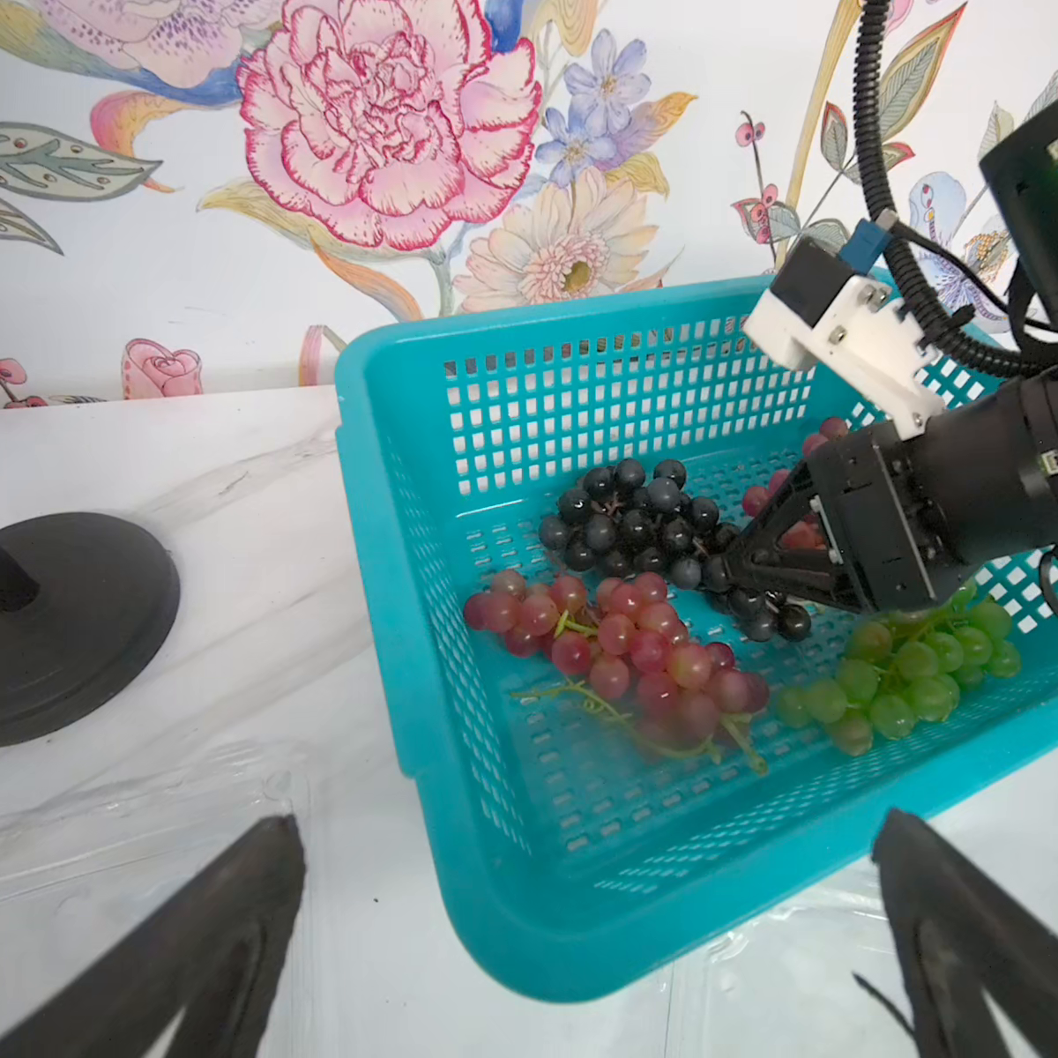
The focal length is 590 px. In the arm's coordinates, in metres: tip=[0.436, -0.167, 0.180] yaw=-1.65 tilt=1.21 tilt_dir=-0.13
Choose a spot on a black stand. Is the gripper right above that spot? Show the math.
Black stand: pixel (26, 629)
Spot straight below the gripper: (561, 933)
Gap right in the picture ≈ -0.232 m
Gap up in the picture ≈ 0.115 m
Picture right, in the arm's axes = (cos(yaw), sin(yaw)) = (cos(-1.65), sin(-1.65)) = (-0.079, -0.997)
Picture up, in the arm's axes = (-sin(yaw), cos(yaw)) = (0.997, -0.079)
Move = gap right · picture right + gap up · picture up = -0.232 · (-0.079, -0.997) + 0.115 · (0.997, -0.079) = (0.133, 0.222) m
Goal = tip + move = (0.436, -0.167) + (0.133, 0.222) = (0.569, 0.055) m
Distance to move = √(0.133² + 0.222²) = 0.259 m
Lined up (within 0.02 m)? 0.259 ≥ 0.02, so no
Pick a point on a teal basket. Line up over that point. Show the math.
Teal basket: pixel (608, 853)
Spot straight below the gripper: (561, 933)
Gap right in the picture ≈ 0.026 m
Gap up in the picture ≈ 0.041 m
Picture right, in the arm's axes = (cos(yaw), sin(yaw)) = (cos(-1.65), sin(-1.65)) = (-0.079, -0.997)
Picture up, in the arm's axes = (-sin(yaw), cos(yaw)) = (0.997, -0.079)
Move = gap right · picture right + gap up · picture up = 0.026 · (-0.079, -0.997) + 0.041 · (0.997, -0.079) = (0.039, -0.029) m
Goal = tip + move = (0.436, -0.167) + (0.039, -0.029) = (0.475, -0.196) m
Distance to move = √(0.039² + (-0.029)²) = 0.049 m
Lined up before moving (within 0.02 m)? 0.049 ≥ 0.02, so no
